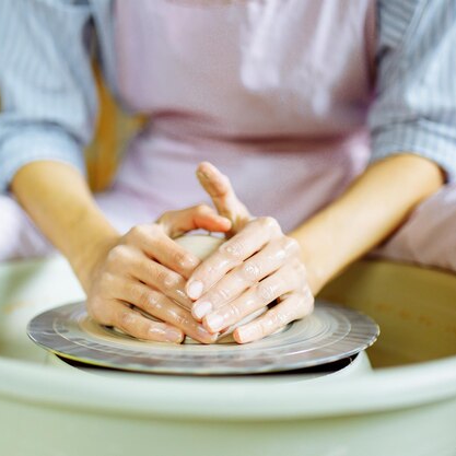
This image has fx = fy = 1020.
At its longest, the spinning wheel disc at (206, 360) measures roughly 29.0 centimetres.
Seen from the camera, the spinning wheel disc at (206, 360) lies at a depth of 83.6 centimetres.
